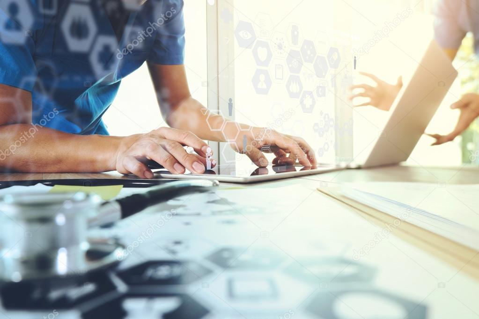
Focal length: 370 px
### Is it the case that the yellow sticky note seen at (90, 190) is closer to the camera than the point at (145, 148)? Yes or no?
Yes.

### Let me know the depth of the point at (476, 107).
About 39.0 centimeters.

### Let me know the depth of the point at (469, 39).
About 38.9 centimeters.

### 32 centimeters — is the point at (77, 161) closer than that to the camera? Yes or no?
No.

